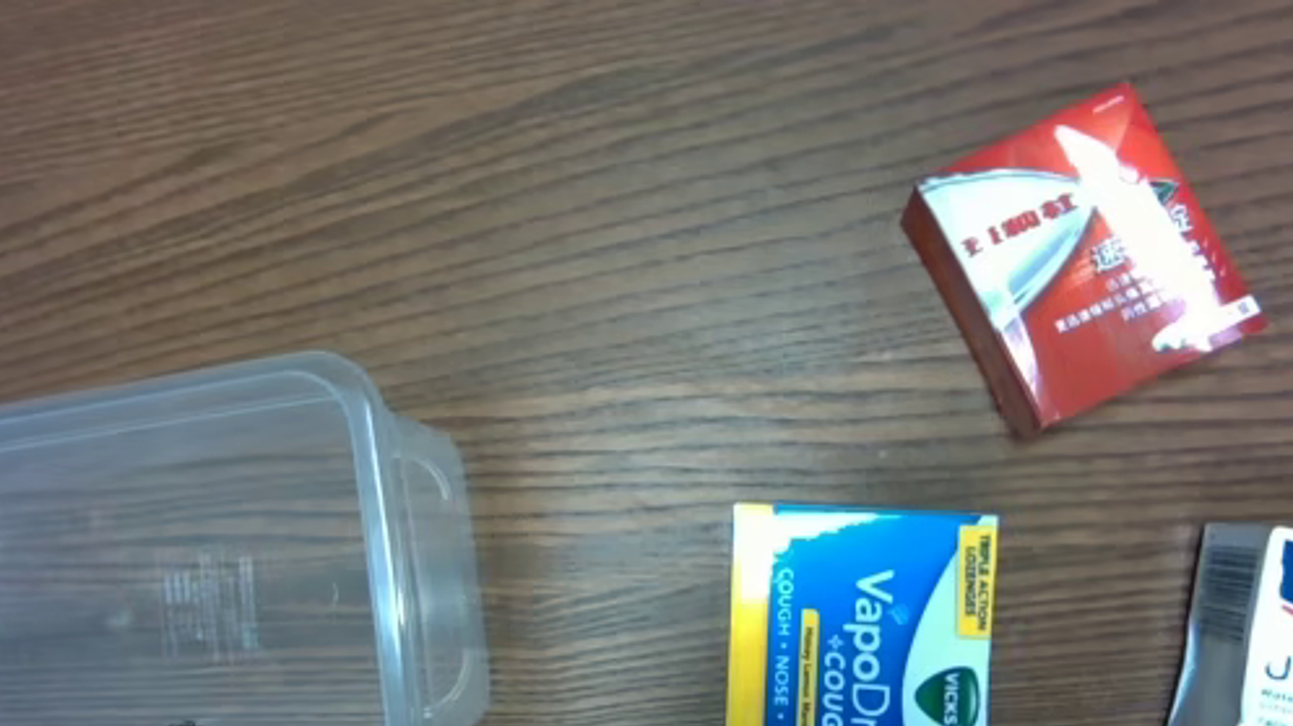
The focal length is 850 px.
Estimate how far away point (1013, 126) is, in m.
0.294
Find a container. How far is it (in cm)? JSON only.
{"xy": [105, 563], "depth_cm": 34.1}
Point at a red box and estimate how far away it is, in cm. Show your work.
Location: (1060, 230)
Edges: (1012, 139), (1143, 382)
Apparent size = √((1143 - 1012)² + (382 - 139)²) = 276 px
Physical size ≈ 8.5 cm
Depth = focal length × physical size / apparent size = 850 × 8.5 / 276 = 26.2 cm
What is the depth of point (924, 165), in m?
0.298
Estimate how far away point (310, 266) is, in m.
0.335
